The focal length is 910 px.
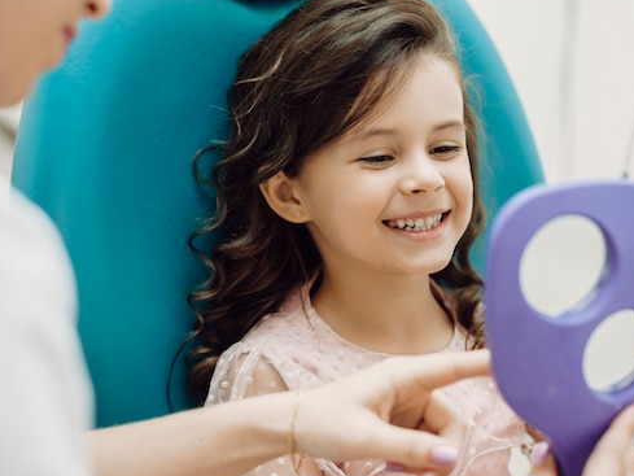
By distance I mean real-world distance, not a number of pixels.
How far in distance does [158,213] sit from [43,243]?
48cm

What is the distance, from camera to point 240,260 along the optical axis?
926 mm

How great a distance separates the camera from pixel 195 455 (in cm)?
69

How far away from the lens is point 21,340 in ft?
1.17

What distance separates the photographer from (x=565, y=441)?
0.56m

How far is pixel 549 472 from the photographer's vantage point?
563 millimetres

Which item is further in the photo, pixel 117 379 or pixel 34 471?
pixel 117 379

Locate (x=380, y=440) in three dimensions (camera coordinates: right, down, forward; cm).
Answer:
(4, 13, 57)

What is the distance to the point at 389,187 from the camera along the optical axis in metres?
0.83

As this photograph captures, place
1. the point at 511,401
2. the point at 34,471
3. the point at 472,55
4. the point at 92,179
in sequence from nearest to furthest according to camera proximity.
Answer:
1. the point at 34,471
2. the point at 511,401
3. the point at 92,179
4. the point at 472,55

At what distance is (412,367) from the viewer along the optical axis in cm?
61

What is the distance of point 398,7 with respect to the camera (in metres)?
0.89

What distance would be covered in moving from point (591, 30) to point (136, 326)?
48.8 inches

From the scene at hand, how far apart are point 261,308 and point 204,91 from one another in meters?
0.23

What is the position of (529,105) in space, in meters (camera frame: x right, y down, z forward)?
(0.43, -0.27, 1.85)

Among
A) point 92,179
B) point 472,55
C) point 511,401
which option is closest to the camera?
point 511,401

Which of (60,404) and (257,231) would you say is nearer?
(60,404)

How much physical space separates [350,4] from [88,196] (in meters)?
0.31

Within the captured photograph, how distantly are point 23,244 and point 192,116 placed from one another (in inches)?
21.0

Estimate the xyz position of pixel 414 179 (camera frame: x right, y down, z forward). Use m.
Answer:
(0.09, -0.05, 0.82)

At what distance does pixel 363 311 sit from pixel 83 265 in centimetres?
29

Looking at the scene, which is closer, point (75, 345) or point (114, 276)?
point (75, 345)

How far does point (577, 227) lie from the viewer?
1.46 meters
